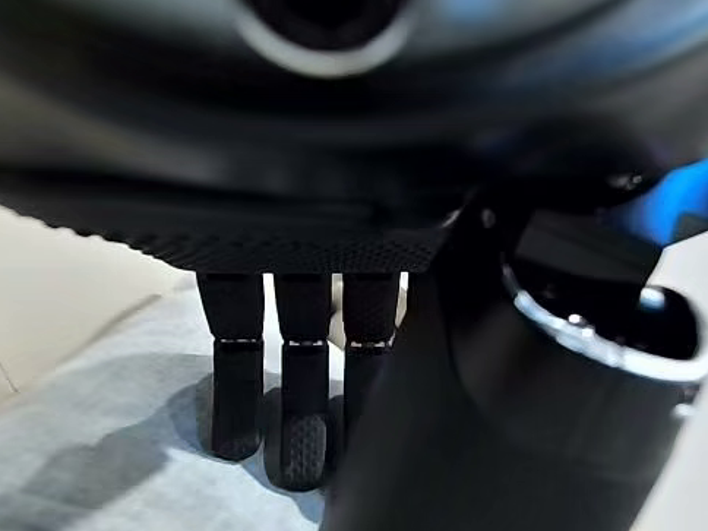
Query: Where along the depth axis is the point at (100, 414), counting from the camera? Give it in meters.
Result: Approx. 0.166 meters.
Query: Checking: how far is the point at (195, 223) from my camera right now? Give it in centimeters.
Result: Approx. 6.6 centimeters.
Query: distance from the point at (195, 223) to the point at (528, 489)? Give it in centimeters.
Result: Approx. 6.1 centimeters.
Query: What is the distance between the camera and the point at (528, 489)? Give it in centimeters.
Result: Approx. 5.9 centimeters.
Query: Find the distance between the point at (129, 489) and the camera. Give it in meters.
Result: Approx. 0.140 meters.
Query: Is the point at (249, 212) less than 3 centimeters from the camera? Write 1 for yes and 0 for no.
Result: 0
